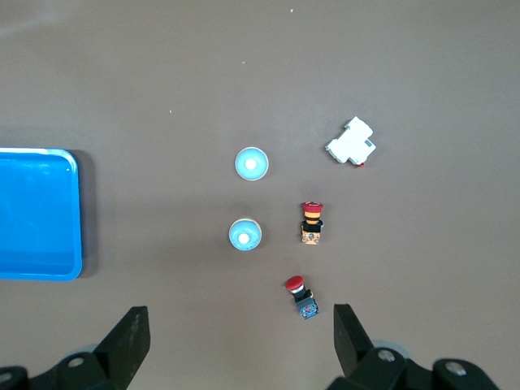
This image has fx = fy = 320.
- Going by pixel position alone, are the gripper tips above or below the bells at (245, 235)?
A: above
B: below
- B
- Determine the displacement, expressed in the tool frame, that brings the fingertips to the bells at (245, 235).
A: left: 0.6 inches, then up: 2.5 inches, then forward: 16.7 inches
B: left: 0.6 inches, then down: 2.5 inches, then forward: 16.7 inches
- B
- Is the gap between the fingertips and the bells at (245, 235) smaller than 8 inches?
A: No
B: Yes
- A
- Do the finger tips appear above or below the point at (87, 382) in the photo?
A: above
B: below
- A
